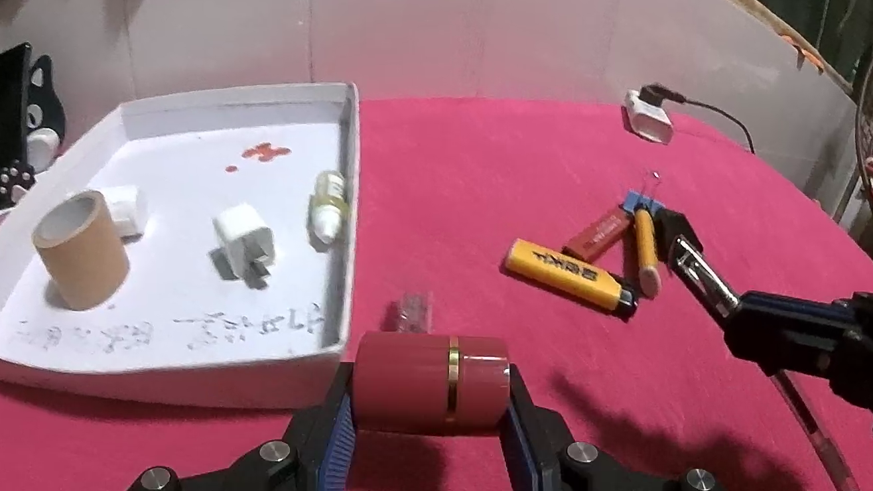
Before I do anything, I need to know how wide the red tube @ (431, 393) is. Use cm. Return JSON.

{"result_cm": 2.7}

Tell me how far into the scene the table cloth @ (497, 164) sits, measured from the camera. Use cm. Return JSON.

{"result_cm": 32.9}

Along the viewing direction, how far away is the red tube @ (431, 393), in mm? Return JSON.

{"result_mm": 101}

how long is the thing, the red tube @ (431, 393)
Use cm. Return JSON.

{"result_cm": 4.0}

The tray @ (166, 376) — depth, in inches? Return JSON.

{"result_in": 4.9}

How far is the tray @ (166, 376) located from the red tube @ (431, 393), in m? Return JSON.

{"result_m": 0.098}

